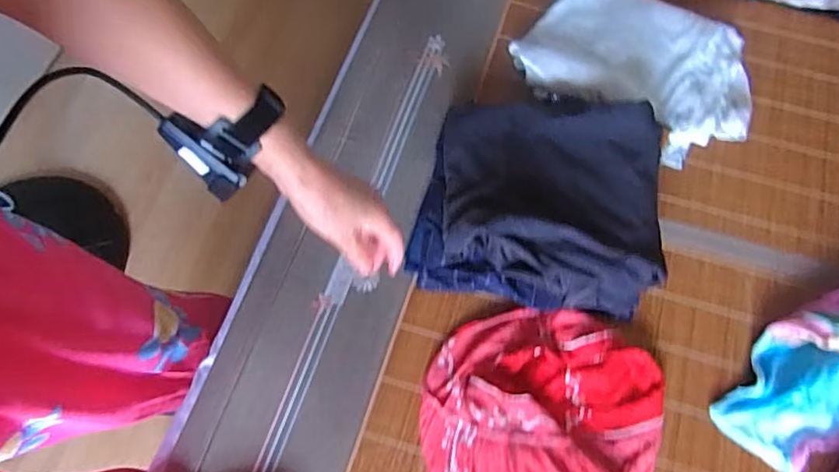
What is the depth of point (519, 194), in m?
0.62
